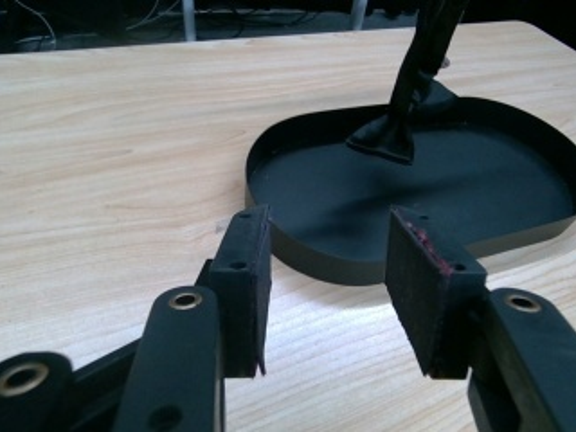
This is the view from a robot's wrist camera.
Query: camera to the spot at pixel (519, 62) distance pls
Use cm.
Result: Maybe 51.5 centimetres.
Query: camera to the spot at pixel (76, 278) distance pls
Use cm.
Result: Maybe 24.1 centimetres.
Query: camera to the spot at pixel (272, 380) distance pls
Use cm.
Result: Maybe 21.4 centimetres.
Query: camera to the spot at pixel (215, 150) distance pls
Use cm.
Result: Maybe 33.3 centimetres.
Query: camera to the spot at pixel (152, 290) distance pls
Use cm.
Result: Maybe 24.1 centimetres.
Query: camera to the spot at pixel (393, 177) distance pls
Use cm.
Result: Maybe 33.1 centimetres.
